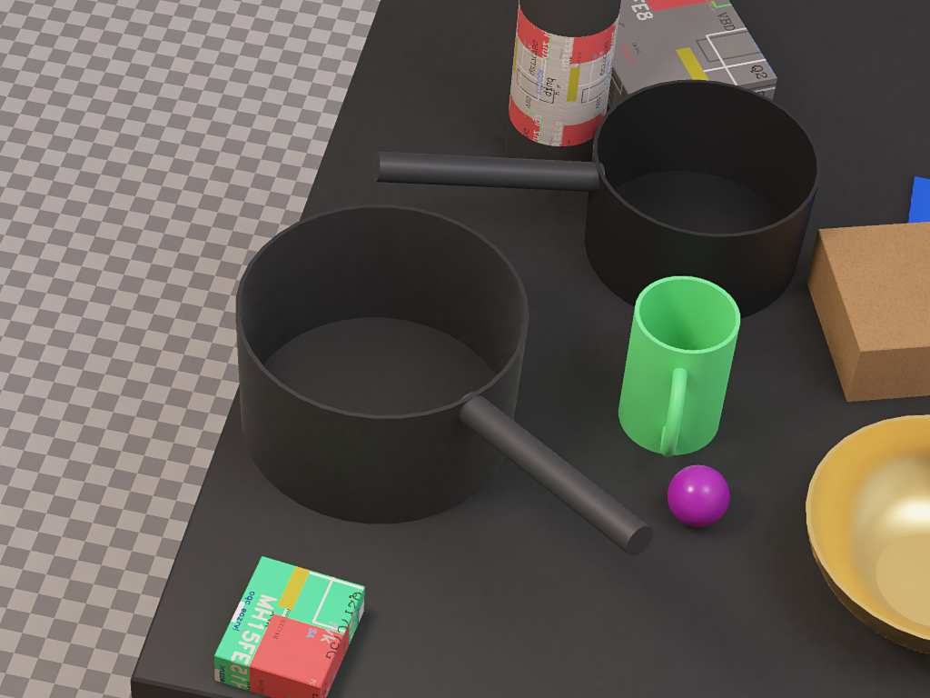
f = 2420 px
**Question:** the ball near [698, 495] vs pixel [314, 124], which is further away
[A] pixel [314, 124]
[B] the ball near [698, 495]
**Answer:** A

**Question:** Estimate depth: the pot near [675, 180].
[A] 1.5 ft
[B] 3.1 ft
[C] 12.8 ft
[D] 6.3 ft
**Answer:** D

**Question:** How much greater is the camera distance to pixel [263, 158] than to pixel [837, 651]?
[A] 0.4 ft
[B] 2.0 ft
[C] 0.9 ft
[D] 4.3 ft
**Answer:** D

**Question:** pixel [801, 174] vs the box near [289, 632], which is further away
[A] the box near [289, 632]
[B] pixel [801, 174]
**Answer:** B

